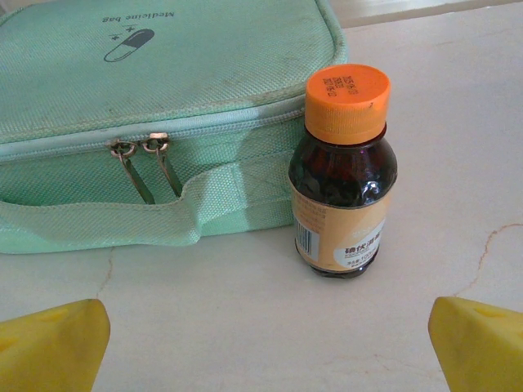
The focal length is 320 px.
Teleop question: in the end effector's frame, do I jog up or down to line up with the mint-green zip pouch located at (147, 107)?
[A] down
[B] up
[B] up
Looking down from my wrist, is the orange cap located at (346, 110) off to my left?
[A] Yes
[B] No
[B] No
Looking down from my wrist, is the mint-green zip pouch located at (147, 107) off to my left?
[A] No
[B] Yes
[B] Yes
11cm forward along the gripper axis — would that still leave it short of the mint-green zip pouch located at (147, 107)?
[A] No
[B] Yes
[A] No
